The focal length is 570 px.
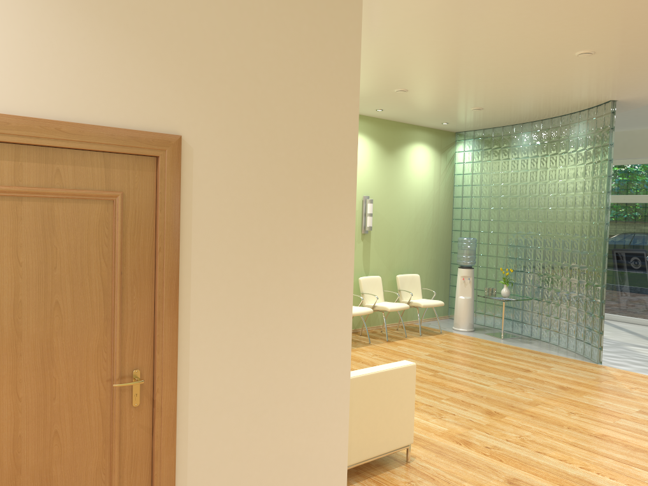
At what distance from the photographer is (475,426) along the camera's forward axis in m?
4.93

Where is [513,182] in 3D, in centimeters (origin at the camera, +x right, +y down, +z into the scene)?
(305, -98, 910)

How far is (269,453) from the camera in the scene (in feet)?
9.22

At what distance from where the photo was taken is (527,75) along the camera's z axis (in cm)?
600

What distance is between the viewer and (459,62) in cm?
557

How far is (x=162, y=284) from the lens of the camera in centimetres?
238

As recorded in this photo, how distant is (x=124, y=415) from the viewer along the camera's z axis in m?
2.33

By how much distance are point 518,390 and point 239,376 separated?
4.28m

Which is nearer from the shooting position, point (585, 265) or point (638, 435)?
point (638, 435)

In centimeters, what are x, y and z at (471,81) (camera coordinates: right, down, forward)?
(165, -181, 632)

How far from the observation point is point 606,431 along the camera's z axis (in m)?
4.91

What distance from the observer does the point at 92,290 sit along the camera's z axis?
222cm

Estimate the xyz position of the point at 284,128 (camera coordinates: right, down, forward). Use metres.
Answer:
(-0.19, -0.56, 2.75)

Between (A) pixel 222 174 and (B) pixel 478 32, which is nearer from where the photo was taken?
(A) pixel 222 174

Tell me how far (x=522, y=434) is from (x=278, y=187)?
335cm

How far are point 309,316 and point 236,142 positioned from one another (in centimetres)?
96

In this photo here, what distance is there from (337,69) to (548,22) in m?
2.36

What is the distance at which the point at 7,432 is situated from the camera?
206cm

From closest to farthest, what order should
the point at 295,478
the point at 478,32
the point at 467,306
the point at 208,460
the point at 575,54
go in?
the point at 208,460 < the point at 295,478 < the point at 478,32 < the point at 575,54 < the point at 467,306

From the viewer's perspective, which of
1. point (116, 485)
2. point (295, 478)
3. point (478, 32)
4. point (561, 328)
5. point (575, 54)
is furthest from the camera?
point (561, 328)

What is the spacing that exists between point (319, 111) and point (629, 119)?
8.09 m

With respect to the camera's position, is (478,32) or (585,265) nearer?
(478,32)

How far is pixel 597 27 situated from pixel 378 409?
11.2 feet
